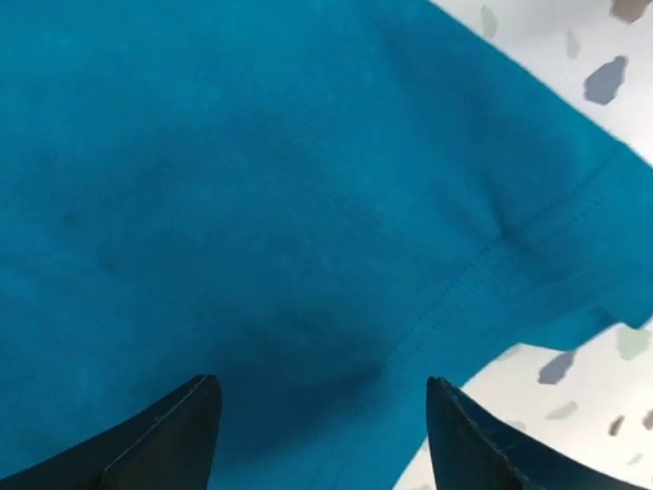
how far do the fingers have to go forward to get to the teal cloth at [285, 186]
Estimated 1.5 in.

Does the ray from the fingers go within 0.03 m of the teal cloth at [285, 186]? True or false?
false

